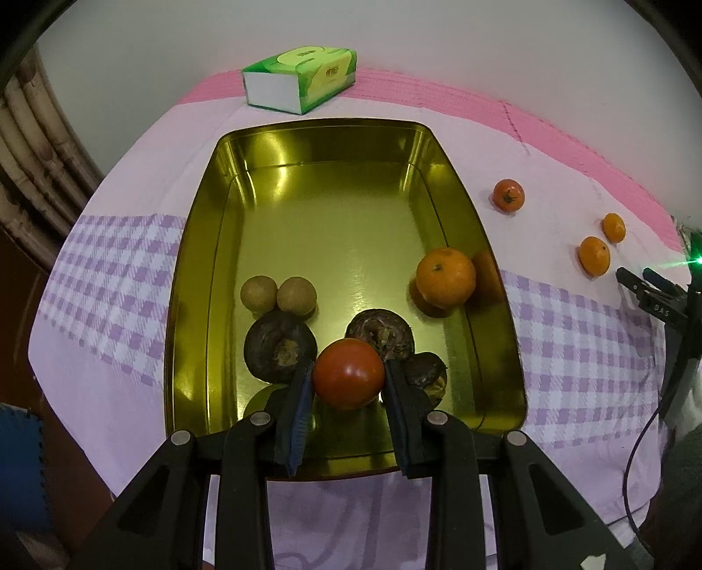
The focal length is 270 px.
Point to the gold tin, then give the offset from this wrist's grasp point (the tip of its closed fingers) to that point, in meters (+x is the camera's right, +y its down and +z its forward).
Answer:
(192, 262), offset (-0.094, -0.056, 0.012)

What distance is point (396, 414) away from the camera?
8.2cm

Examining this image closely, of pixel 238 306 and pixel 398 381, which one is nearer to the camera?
pixel 398 381

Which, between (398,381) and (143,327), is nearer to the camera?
(398,381)

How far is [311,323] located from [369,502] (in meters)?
0.117

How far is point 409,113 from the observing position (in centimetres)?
28.0

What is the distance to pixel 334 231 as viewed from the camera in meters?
0.194

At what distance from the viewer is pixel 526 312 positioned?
176mm

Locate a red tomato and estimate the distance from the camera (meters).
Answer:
(348, 373), 0.101 meters

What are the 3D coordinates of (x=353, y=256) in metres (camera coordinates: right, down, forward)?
(0.003, -0.029, 0.187)

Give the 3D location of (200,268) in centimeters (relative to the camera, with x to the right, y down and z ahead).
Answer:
(-9.4, -1.8, 15.3)

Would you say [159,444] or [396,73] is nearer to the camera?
[159,444]

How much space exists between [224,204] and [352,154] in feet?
0.389

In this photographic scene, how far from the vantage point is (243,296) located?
0.152 metres

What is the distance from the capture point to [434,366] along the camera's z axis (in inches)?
5.16

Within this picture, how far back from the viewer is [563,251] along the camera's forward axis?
0.672 feet

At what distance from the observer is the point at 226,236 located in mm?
187

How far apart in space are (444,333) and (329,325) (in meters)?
0.074

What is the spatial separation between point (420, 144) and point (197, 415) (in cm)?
25.7
